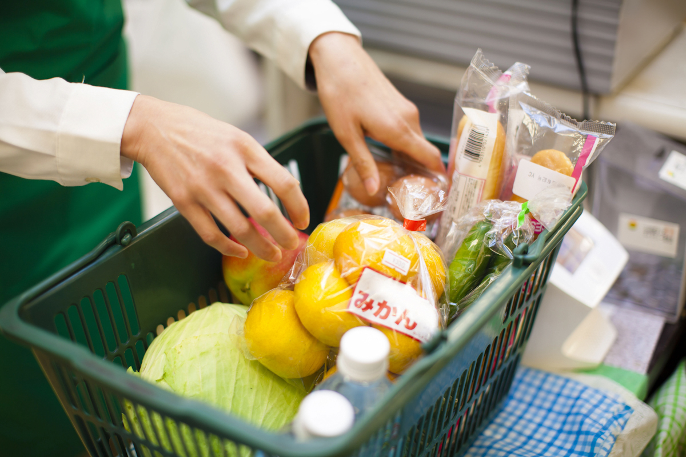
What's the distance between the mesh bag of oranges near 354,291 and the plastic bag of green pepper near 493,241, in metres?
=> 0.16 metres
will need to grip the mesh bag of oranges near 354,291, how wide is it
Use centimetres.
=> 14 centimetres
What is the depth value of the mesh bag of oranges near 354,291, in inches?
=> 21 inches
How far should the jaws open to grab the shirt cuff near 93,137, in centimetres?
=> 5 centimetres
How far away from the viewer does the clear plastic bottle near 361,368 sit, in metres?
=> 0.46 metres
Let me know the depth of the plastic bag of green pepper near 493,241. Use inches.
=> 24 inches
